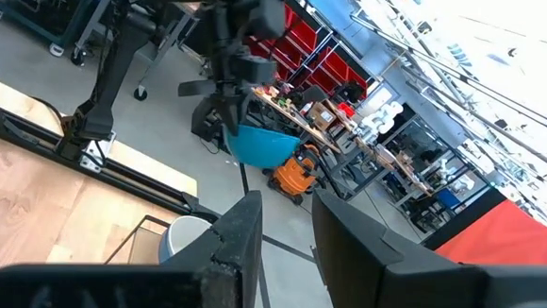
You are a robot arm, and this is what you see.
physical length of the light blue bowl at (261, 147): 0.12 metres
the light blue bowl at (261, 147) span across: 0.07 metres
